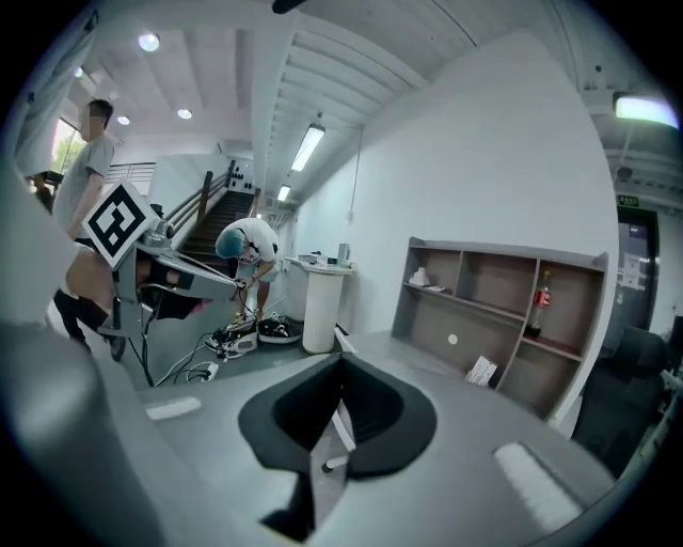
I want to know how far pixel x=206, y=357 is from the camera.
91.5 cm from the camera.
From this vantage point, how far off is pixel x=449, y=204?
77.0 cm.
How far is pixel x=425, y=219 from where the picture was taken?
92.3 cm or so.
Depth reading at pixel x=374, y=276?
Depth: 134.3 cm.
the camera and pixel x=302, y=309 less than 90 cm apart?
nope
